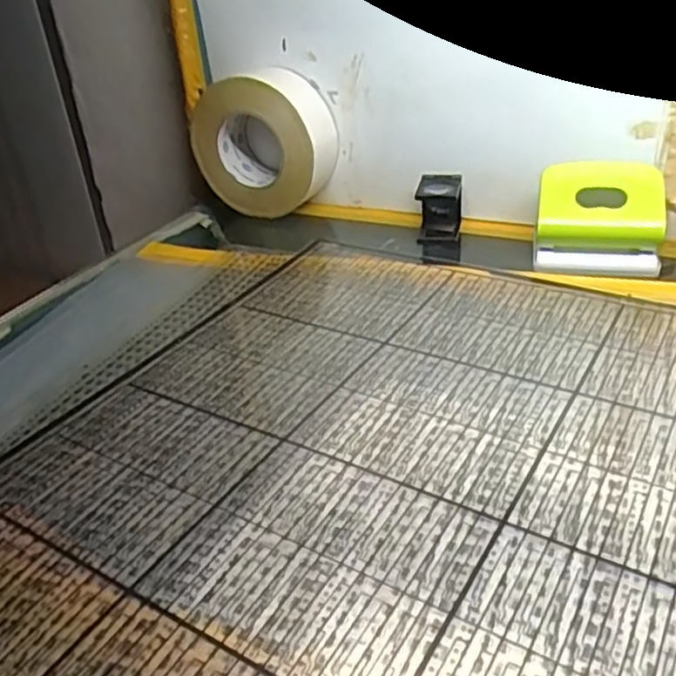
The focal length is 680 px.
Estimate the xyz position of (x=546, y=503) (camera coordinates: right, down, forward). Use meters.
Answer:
(0.106, 0.084, 0.347)

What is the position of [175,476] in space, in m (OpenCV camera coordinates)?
(-0.092, 0.078, 0.386)

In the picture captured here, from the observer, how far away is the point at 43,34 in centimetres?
90.5

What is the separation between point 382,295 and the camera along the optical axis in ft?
1.828

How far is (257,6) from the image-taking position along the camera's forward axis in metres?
0.686

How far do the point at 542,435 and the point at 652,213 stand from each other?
0.859 ft

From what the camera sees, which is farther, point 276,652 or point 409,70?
point 409,70

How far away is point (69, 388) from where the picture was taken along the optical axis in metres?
0.478

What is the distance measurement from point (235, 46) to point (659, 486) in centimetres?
59.5

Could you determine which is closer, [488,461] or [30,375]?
[488,461]

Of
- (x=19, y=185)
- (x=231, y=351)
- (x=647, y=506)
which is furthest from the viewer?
(x=19, y=185)

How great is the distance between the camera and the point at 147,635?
0.299m

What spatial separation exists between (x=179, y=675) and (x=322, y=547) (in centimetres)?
8.5

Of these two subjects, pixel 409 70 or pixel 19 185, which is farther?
pixel 19 185

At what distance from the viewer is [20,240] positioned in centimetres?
120.9

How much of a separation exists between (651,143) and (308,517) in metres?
0.446

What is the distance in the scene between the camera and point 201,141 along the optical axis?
71.8cm

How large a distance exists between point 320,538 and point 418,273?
30.5cm

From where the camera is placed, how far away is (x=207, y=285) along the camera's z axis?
600 millimetres

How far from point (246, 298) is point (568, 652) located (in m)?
0.381

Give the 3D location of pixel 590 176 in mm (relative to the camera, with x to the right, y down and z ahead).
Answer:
(212, -136, 572)

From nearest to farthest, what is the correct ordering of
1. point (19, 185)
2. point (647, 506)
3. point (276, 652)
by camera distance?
point (276, 652) → point (647, 506) → point (19, 185)

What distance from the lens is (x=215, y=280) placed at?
0.610 m
